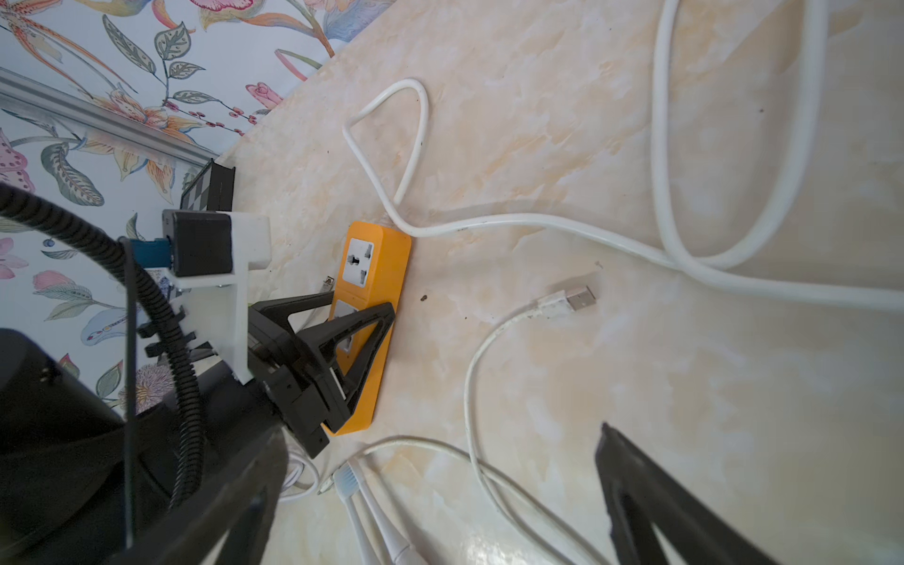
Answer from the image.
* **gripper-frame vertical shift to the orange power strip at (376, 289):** Down: 0.030 m
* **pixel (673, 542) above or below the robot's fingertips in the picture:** Below
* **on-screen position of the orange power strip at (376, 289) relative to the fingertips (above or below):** Above
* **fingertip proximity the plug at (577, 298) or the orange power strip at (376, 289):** The plug
